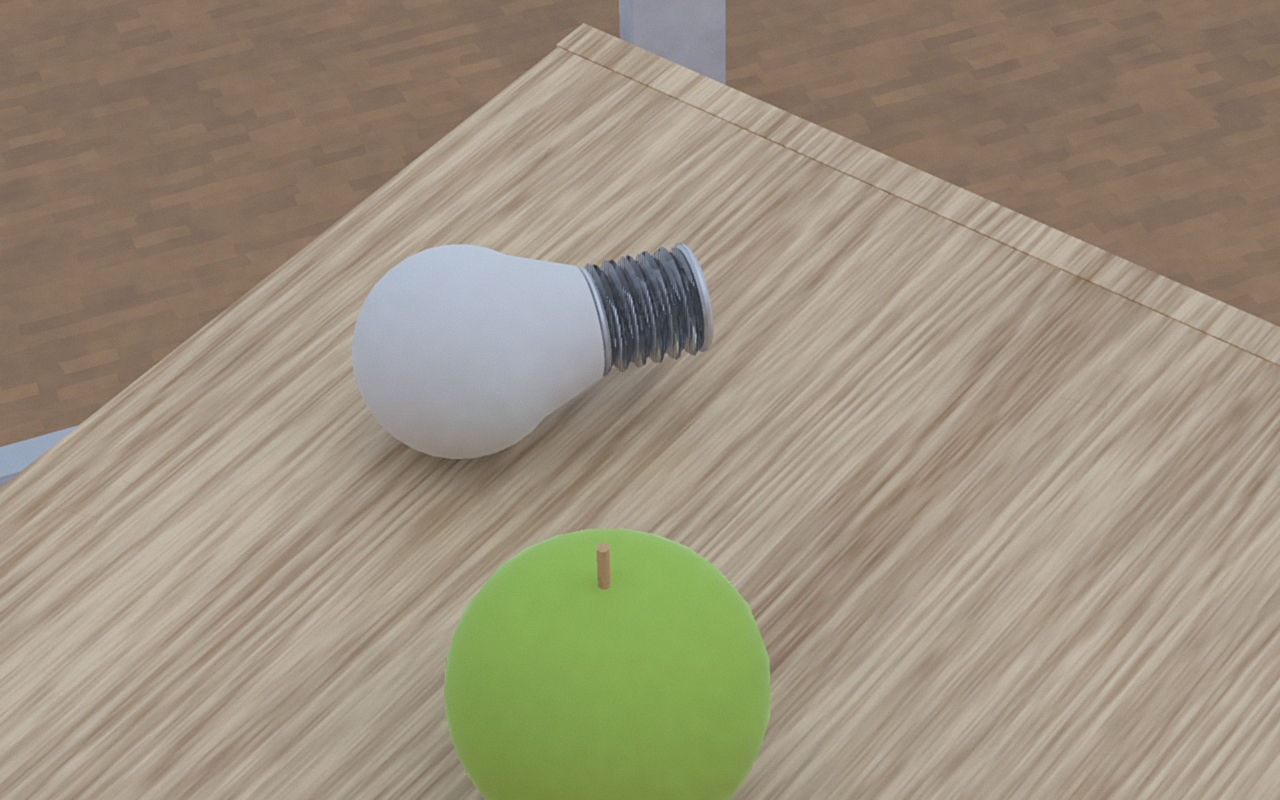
The bulb at 514,339 lies at roughly 26.7 inches from the camera.
Pixel 313,123 is farther from the camera than pixel 474,478 by 98.1 inches.
The depth of pixel 864,355 is 28.8 inches.
Pixel 952,435 has a depth from the camera of 28.0 inches.
Looking at pixel 1082,75 and pixel 1021,490, what sits nearer the lens is pixel 1021,490.
Seen from the camera, pixel 441,190 lies at a depth of 30.6 inches.
The estimated distance from the bulb at 514,339 to pixel 313,123 is 100.3 inches.
